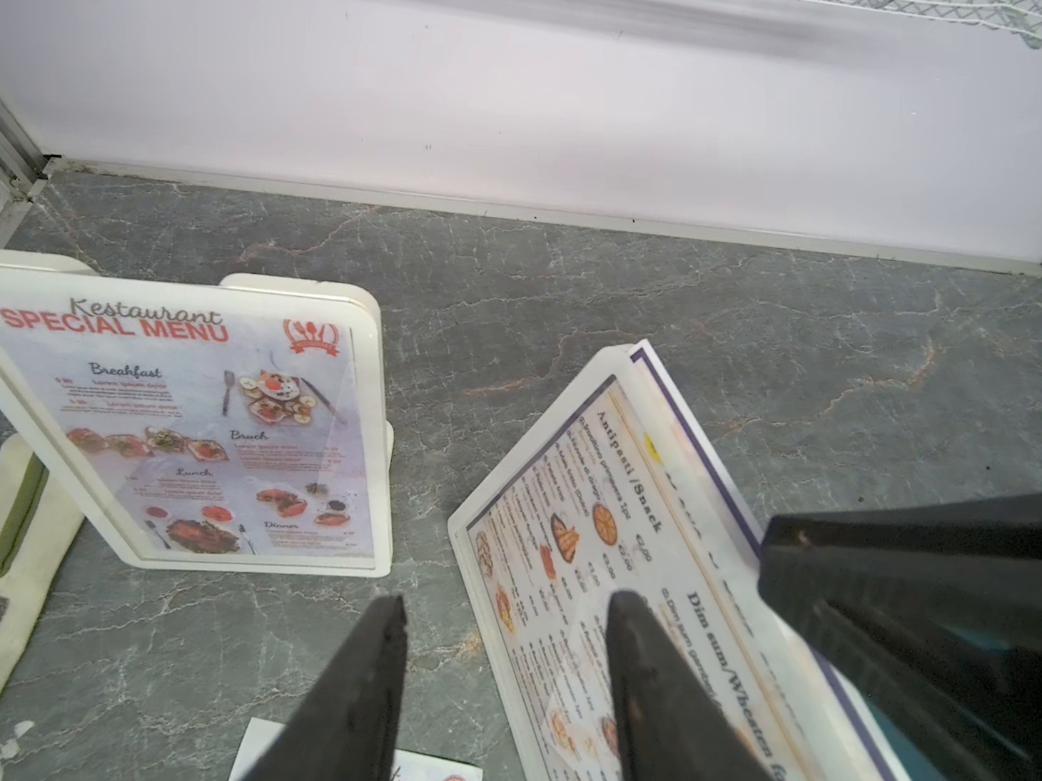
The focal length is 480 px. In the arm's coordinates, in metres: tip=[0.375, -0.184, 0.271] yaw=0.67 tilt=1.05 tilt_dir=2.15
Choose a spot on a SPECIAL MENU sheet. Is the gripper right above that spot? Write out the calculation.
SPECIAL MENU sheet: at (177, 432)
Spot straight below the gripper: (435, 665)
Error right in the picture ≈ -0.132 m
Error up in the picture ≈ 0.084 m
Picture right, in the arm's axes = (cos(yaw), sin(yaw)) = (cos(0.67), sin(0.67)) = (0.784, 0.621)
Picture up, in the arm's axes = (-sin(yaw), cos(yaw)) = (-0.621, 0.784)
Move = error right · picture right + error up · picture up = -0.132 · (0.784, 0.621) + 0.084 · (-0.621, 0.784) = (-0.156, -0.016) m
New position = tip + move = (0.375, -0.184) + (-0.156, -0.016) = (0.219, -0.200) m
Length of the move = √((-0.156)² + (-0.016)²) = 0.157 m
Lined up (within 0.02 m)? 0.157 ≥ 0.02, so no
